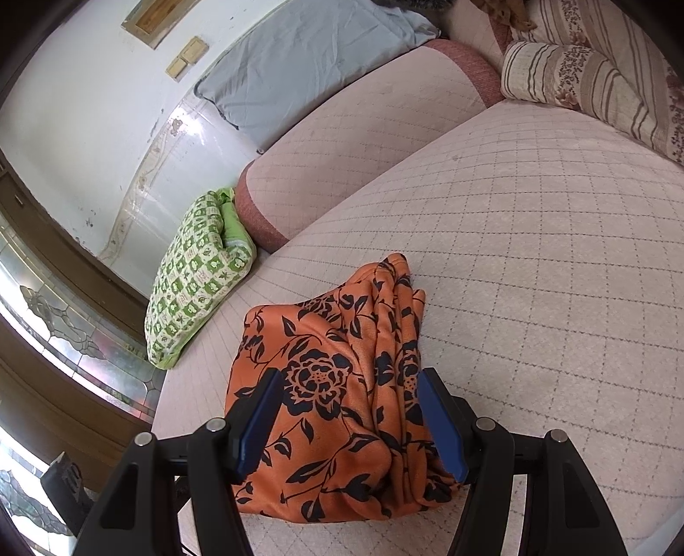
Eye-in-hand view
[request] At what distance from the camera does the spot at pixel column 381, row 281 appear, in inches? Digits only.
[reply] 9.8
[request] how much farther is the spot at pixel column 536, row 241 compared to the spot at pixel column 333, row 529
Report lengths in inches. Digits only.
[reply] 2.4
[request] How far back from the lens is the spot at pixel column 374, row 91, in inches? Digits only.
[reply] 20.2
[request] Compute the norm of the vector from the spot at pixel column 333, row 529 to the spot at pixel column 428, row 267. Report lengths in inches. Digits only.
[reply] 11.2
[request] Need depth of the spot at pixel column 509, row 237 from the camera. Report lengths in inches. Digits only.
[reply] 9.3
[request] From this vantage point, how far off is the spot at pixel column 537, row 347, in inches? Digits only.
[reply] 6.1
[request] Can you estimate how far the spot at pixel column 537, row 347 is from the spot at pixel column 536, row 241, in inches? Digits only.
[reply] 4.4
